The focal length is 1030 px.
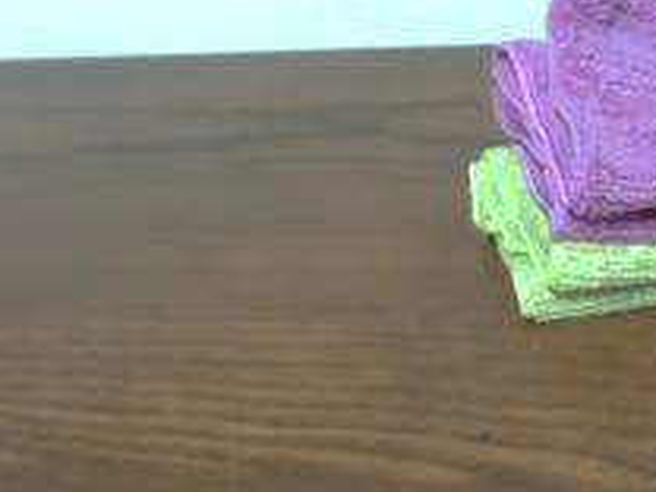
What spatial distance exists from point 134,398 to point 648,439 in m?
0.187

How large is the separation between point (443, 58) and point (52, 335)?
27.9cm

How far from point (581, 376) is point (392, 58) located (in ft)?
1.050

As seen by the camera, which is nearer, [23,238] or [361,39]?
[23,238]

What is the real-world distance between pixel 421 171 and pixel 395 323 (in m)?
0.118

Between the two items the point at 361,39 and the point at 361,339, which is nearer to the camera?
the point at 361,339

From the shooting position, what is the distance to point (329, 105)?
58.0cm

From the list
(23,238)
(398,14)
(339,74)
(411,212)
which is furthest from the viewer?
(398,14)

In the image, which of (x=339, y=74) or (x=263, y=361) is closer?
(x=263, y=361)

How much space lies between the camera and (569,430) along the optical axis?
32.3 cm

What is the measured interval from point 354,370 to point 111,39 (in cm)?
43.6

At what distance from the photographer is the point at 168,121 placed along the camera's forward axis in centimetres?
60.4

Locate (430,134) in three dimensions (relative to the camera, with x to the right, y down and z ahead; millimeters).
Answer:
(53, -56, 527)

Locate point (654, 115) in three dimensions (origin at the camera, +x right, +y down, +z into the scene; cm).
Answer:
(11.6, -4.8, 35.8)

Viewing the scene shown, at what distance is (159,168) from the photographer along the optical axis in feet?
1.823

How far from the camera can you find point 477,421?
1.108 ft

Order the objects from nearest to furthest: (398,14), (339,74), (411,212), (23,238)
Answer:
1. (411,212)
2. (23,238)
3. (339,74)
4. (398,14)

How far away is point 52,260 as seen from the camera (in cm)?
49.5

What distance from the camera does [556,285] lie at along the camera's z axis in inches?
14.18

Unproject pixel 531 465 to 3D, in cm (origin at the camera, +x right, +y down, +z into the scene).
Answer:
(6.3, 6.9, 31.4)

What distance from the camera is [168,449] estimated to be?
364mm

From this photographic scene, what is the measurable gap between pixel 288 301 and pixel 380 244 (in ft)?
0.162

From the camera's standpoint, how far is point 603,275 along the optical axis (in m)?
0.354
